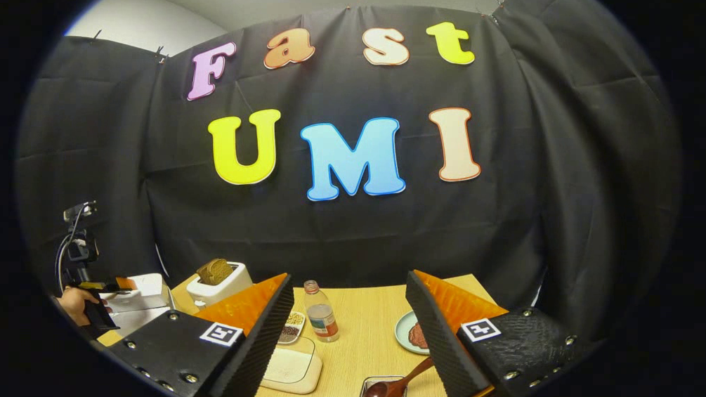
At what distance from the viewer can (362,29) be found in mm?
710

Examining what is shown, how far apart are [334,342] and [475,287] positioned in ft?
1.52

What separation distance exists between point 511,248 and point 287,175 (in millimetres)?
941

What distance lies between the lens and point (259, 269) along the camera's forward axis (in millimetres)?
858

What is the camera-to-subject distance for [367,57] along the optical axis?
734 millimetres

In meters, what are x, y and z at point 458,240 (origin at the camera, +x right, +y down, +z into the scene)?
(0.392, 0.185, 0.772)

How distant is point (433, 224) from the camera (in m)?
0.78

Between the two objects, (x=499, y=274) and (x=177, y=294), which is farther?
(x=499, y=274)

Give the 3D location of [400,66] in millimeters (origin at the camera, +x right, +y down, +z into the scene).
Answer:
(191, -575, 728)

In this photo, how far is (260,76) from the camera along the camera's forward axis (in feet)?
2.48

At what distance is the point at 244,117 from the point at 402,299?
941 millimetres

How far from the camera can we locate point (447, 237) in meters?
0.78

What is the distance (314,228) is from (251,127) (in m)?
0.51

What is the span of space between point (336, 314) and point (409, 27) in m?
1.28

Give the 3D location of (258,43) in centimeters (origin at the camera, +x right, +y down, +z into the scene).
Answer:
(-43.2, -78.5, 73.2)

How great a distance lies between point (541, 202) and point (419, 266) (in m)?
0.58

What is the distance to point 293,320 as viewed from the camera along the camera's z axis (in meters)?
0.55

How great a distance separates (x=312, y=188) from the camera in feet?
2.63

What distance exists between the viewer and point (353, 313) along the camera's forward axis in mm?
591
